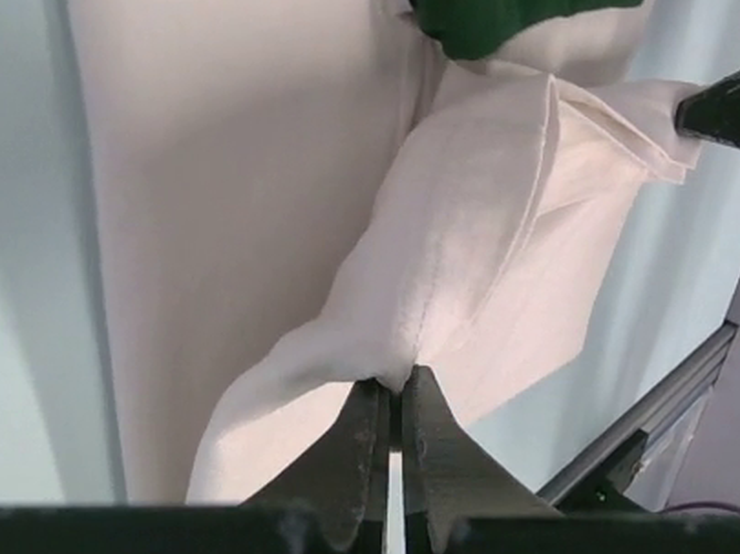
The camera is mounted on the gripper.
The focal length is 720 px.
- Work out whether the surface at (521, 42) or the surface at (165, 178) is the more distant one.
- The surface at (521, 42).
- From where the camera is, is the surface at (35, 333) the more distant one compared to the surface at (377, 467)? Return a boolean.
- True
- Give the depth of the surface at (50, 234) relative to the camera.
- Somewhere near 6.6 in.
- How far do you reckon the surface at (165, 178) is from the surface at (475, 503)?
- It comes to 4.9 in.
- What's the camera depth reading for the surface at (110, 335)?
- Estimated at 7.2 in.
